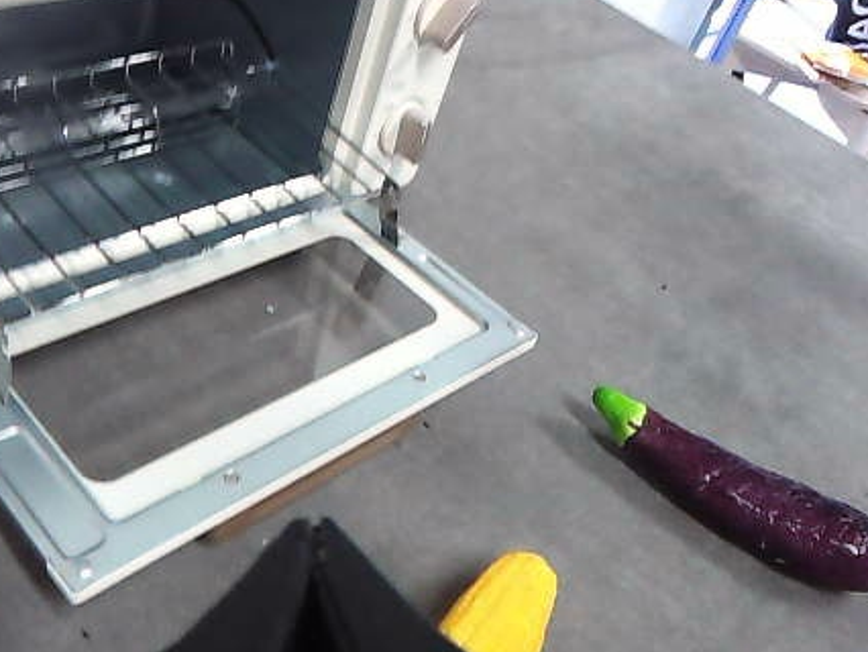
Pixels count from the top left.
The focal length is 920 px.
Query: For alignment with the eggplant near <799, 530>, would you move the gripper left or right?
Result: right
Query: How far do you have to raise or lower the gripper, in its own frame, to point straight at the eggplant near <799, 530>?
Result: down 17.4 cm
